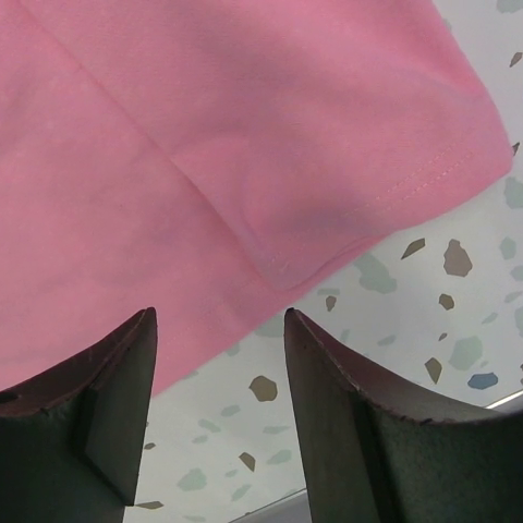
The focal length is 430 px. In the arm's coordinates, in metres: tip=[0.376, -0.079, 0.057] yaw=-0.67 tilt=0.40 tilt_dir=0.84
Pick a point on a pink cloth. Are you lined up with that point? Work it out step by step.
Pink cloth: pixel (85, 162)
Spot straight below the gripper: (217, 258)
Gap right in the image ≈ -0.053 m
Gap up in the image ≈ 0.043 m
Image right, in the arm's axes = (cos(yaw), sin(yaw)) = (cos(-0.67), sin(-0.67)) = (0.784, -0.621)
Image up, in the arm's axes = (-sin(yaw), cos(yaw)) = (0.621, 0.784)
Move = gap right × image right + gap up × image up = -0.053 × (0.784, -0.621) + 0.043 × (0.621, 0.784) = (-0.015, 0.067) m
Goal = tip + move = (0.376, -0.079) + (-0.015, 0.067) = (0.361, -0.012) m
Length of the move = √((-0.015)² + 0.067²) = 0.069 m
Lined up (within 0.02 m)? 0.069 ≥ 0.02, so no
